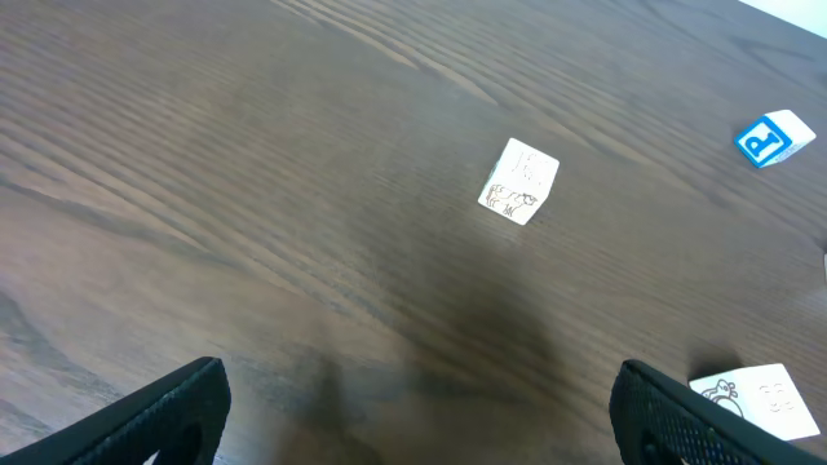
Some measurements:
range to the pale cube at (520, 181) ... 22 centimeters
the pale cube at (520, 181) real width ... 3 centimeters
